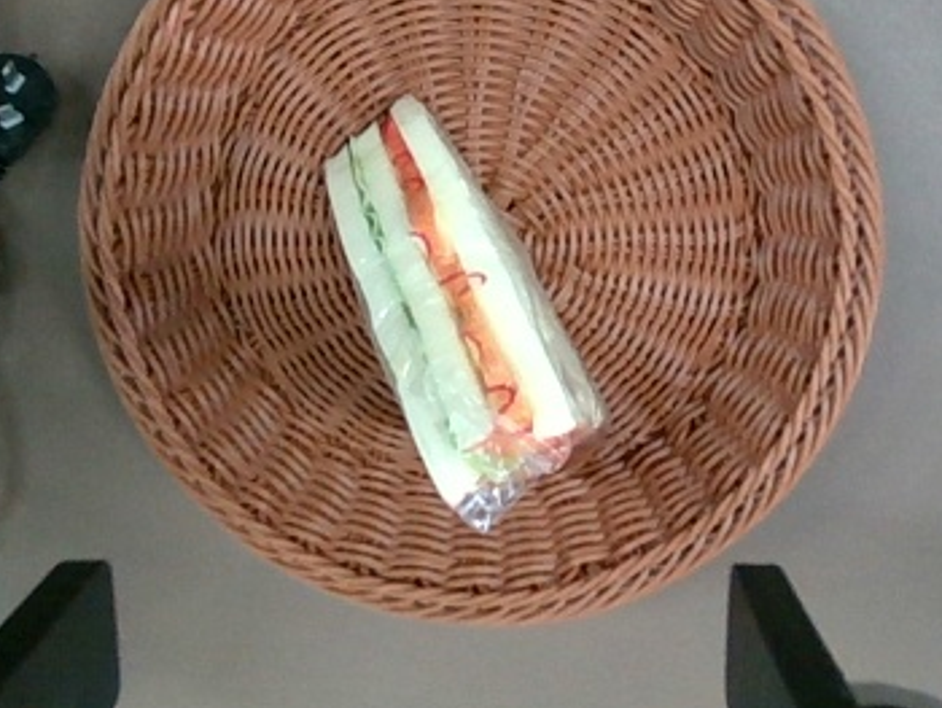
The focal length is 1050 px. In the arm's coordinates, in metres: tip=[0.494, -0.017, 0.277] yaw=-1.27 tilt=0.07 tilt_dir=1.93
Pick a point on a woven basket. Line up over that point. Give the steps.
Woven basket: pixel (641, 90)
Spot straight below the gripper: (504, 316)
Error right in the picture ≈ 0.048 m
Error up in the picture ≈ 0.069 m
Picture right, in the arm's axes = (cos(yaw), sin(yaw)) = (cos(-1.27), sin(-1.27)) = (0.296, -0.955)
Picture up, in the arm's axes = (-sin(yaw), cos(yaw)) = (0.955, 0.296)
Move = error right · picture right + error up · picture up = 0.048 · (0.296, -0.955) + 0.069 · (0.955, 0.296) = (0.080, -0.025) m
New position = tip + move = (0.494, -0.017) + (0.080, -0.025) = (0.574, -0.042) m
Distance to move = √(0.080² + (-0.025)²) = 0.084 m
Lined up already (within 0.02 m)? 0.084 ≥ 0.02, so no
